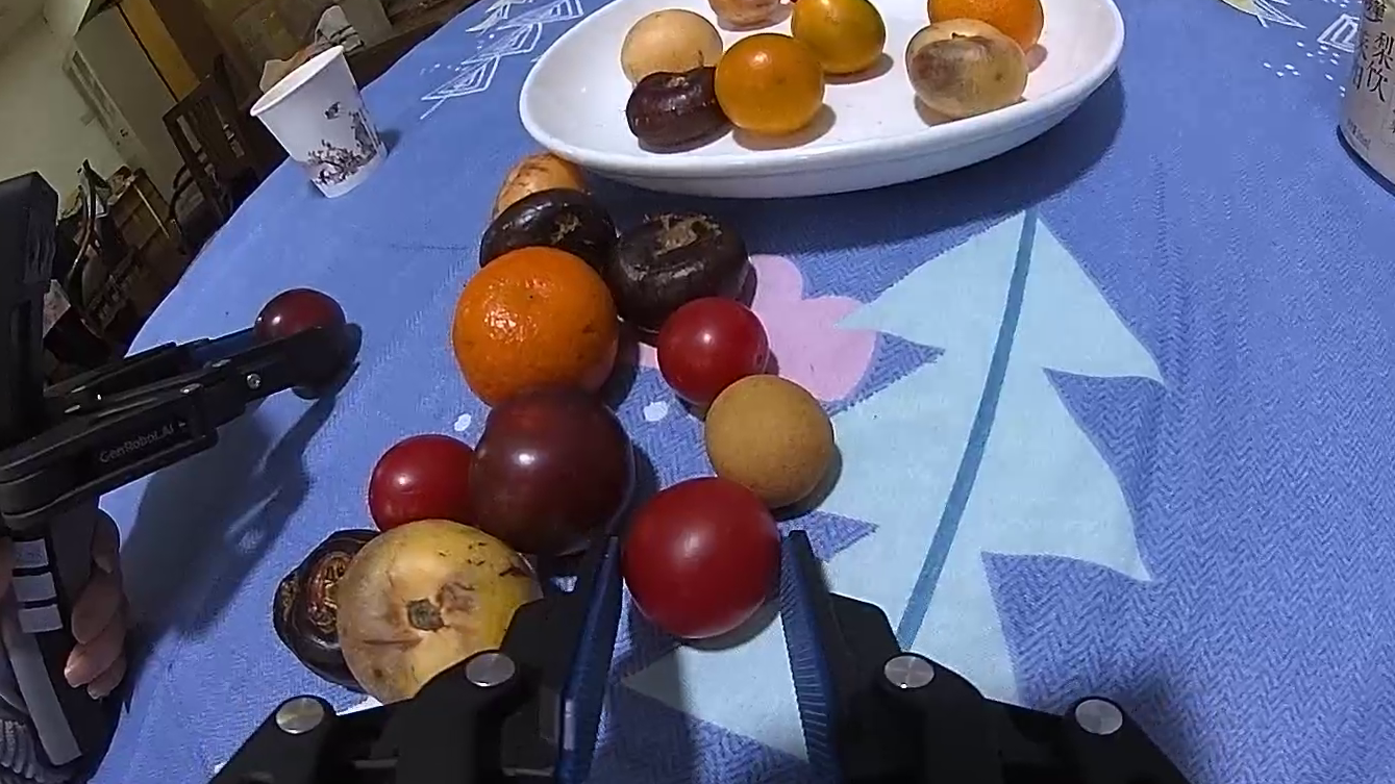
Which half of the photo, right or left, would you crop off to keep the yellowish fruit at 433,606?
A: right
B: left
Answer: A
To group a napkin with the yellowish fruit at 433,606, which side of the photo, left or right, should it be placed on?
A: left
B: right
Answer: A
